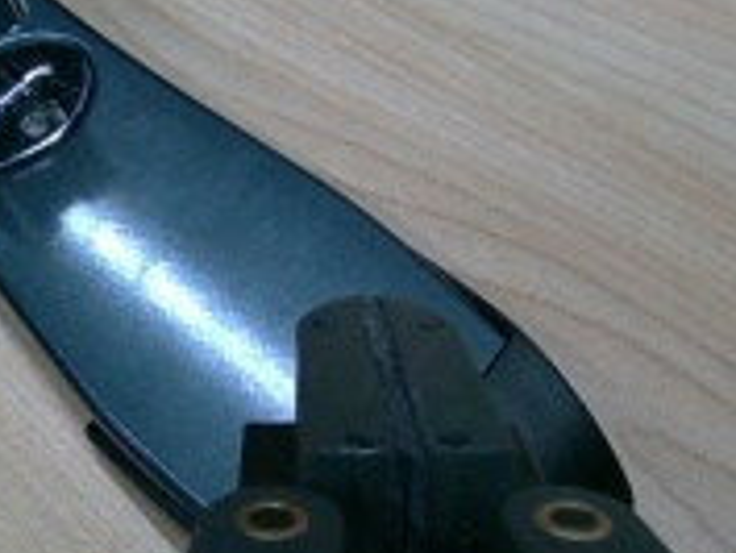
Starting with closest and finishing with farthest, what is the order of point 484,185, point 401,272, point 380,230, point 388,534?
point 388,534, point 401,272, point 380,230, point 484,185

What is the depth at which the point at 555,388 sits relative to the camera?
0.096 m

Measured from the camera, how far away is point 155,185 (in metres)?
0.131

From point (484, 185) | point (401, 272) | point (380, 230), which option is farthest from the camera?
point (484, 185)

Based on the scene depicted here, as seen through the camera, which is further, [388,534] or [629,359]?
[629,359]

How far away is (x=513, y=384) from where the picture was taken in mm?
95

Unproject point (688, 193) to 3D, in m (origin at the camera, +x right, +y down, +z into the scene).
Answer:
(0.050, -0.013, 0.148)

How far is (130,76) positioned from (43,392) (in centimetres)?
5.1

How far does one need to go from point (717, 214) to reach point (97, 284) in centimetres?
9.5

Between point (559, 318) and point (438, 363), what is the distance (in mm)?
53

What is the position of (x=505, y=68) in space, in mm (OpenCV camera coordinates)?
(23, -36, 161)

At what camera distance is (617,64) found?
16.1 centimetres

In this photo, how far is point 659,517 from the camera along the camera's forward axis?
0.123 m

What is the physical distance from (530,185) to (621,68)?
29 mm

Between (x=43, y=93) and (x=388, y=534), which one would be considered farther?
(x=43, y=93)

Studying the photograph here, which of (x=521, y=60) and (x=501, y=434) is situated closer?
(x=501, y=434)

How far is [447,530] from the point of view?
0.075 metres

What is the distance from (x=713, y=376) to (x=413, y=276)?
5.4 centimetres

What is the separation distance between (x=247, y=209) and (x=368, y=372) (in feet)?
0.162

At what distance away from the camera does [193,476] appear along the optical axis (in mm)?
106

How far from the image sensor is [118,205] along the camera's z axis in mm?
130

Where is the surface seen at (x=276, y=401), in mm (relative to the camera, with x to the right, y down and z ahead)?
(-11, 14, 103)

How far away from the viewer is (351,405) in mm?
82
